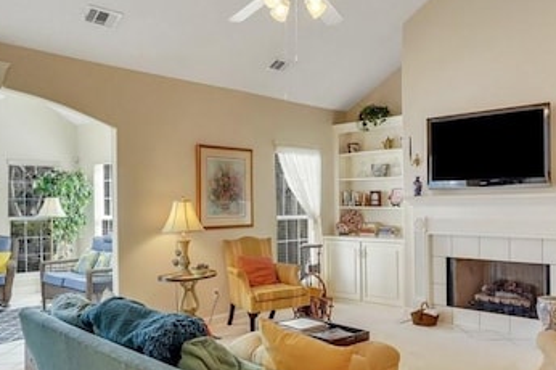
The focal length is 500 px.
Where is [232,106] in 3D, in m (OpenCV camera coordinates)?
(-0.56, -0.94, 6.13)

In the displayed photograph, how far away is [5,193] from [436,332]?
21.8 feet

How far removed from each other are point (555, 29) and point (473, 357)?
324 cm

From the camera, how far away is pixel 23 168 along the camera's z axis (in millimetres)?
8142

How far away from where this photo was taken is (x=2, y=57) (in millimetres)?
4339

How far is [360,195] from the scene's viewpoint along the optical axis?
286 inches

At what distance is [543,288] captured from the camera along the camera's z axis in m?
5.19

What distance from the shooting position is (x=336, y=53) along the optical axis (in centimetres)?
604

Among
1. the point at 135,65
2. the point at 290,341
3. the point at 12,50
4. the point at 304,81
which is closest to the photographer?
the point at 290,341

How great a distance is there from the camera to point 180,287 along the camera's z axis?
215 inches

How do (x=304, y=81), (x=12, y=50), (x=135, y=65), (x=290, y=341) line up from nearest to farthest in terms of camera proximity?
(x=290, y=341), (x=12, y=50), (x=135, y=65), (x=304, y=81)

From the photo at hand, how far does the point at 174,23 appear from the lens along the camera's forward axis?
186 inches

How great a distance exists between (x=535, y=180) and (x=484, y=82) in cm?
119

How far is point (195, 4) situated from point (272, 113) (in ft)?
7.34

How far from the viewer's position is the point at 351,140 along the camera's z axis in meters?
7.40

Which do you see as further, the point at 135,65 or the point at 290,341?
the point at 135,65

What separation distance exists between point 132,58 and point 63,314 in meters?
2.92

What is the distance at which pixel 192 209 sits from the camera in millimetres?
5206

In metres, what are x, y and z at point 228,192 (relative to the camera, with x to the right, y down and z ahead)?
(-0.59, 0.09, 6.07)

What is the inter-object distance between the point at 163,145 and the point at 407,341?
3256mm

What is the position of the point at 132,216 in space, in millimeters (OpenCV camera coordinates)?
(-1487, 325, 5138)

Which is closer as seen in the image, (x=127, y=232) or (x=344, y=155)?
(x=127, y=232)

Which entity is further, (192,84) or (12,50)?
(192,84)
